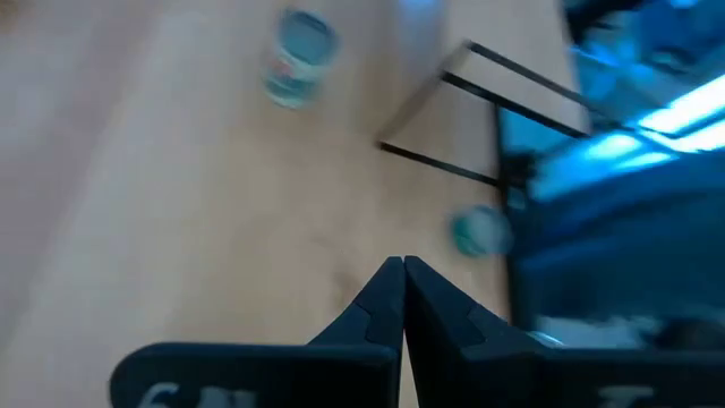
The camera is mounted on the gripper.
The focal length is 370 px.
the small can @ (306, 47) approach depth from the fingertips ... 309 millimeters
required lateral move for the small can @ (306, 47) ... Left
